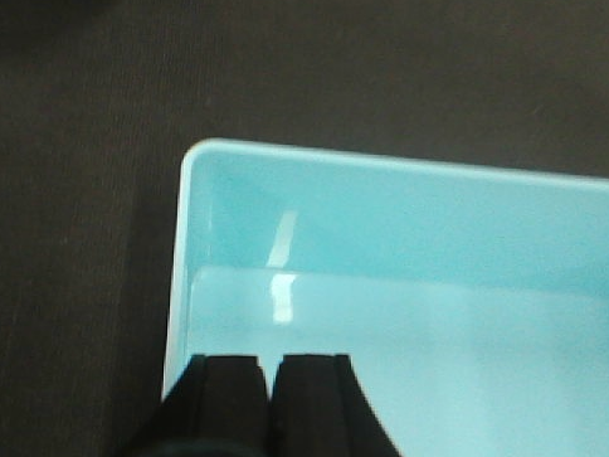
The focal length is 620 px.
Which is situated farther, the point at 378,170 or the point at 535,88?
the point at 535,88

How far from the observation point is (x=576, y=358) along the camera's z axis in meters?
0.36

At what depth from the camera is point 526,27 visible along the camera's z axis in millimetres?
466

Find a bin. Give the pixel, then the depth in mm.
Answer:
[435,321], 348 mm

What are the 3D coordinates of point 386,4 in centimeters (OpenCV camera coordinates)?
(5.9, -16.2, 45.2)

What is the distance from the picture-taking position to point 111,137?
35.6 centimetres

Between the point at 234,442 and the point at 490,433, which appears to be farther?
the point at 490,433

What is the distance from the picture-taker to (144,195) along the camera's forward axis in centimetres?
34.3

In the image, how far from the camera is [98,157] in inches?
13.71

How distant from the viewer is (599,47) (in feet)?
1.55

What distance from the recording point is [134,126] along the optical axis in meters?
0.36

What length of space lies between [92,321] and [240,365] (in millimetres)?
231

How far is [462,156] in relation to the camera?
398mm

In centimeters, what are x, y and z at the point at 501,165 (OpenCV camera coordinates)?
(12.3, -4.0, 40.2)

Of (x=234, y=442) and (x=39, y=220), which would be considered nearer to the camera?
(x=234, y=442)

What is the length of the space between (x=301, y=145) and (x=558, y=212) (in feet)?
0.49

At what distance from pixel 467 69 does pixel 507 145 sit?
0.06m

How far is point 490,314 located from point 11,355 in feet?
0.83
